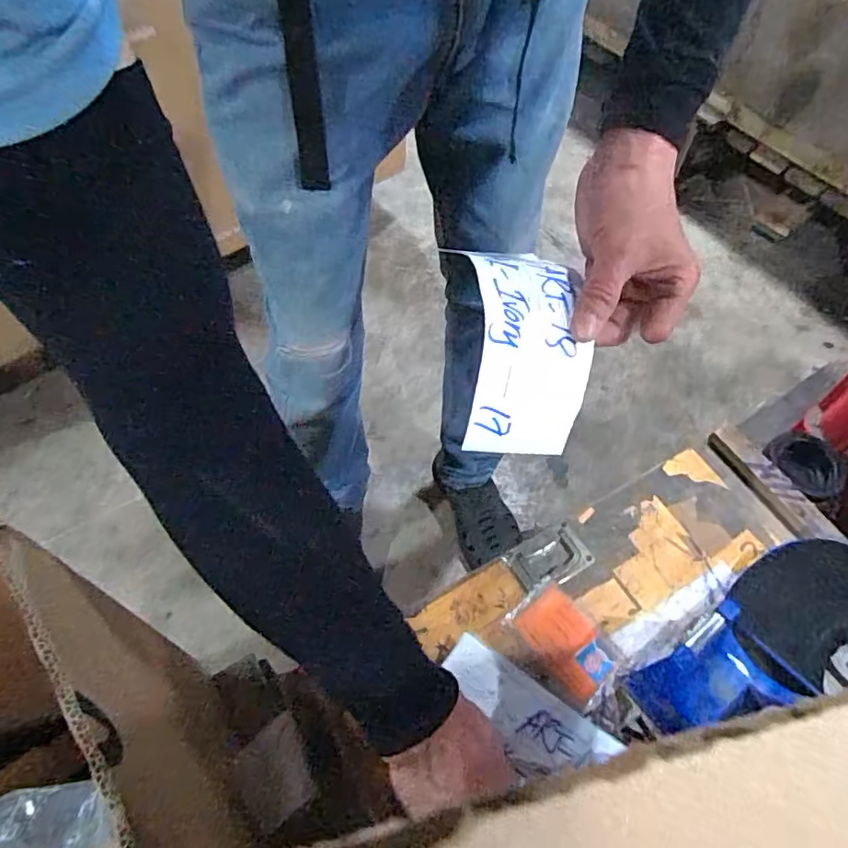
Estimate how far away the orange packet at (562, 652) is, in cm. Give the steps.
Opposite edges: (530, 598), (601, 687)
Actual span ≈ 9.9 cm
Span in the image = sqrt((601 - 530)^2 + (687 - 598)^2) = 114 px
Focal length ≈ 570 px
Depth = focal length * actual span / span in the image = 570 * 9.9 / 114 = 49.5 cm
